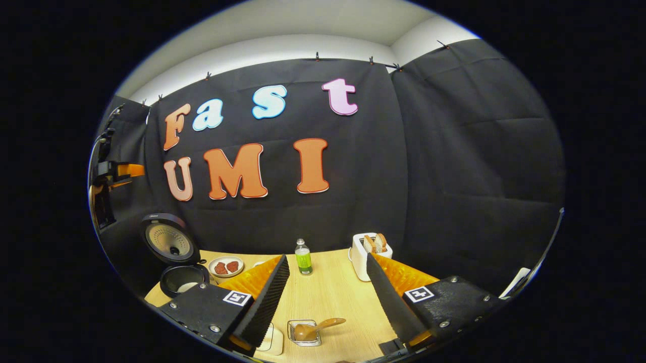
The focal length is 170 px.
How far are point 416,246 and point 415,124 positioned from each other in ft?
2.668

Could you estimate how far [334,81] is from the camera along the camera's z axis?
758 millimetres

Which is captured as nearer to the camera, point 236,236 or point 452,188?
point 452,188

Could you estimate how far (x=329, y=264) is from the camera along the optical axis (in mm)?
681

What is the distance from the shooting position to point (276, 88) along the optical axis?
28.61 inches

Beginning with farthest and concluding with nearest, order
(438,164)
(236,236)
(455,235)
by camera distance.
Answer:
1. (236,236)
2. (438,164)
3. (455,235)

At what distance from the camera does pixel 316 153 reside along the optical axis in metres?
0.803

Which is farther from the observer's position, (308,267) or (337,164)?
(337,164)

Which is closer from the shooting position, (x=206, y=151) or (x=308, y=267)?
(x=308, y=267)

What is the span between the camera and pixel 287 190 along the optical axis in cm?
81.0

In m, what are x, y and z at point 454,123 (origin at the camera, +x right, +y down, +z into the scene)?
(0.627, -0.334, 0.528)

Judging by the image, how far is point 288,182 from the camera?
80.6cm

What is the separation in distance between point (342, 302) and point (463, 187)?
73.3cm

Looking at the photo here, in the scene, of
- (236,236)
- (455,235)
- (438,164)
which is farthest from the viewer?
(236,236)

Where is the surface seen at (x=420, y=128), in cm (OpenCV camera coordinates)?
(54.1, -35.8, 73.9)

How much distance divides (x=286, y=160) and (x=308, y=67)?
0.677m

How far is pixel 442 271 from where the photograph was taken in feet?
1.850

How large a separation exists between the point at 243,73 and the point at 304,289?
135.6 cm

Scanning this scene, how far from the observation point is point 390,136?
2.741ft

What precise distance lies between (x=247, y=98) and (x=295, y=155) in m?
0.493

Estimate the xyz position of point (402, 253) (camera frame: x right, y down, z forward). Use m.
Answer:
(0.510, 0.508, 0.878)

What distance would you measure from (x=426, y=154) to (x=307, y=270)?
0.873 meters

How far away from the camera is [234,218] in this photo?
794mm
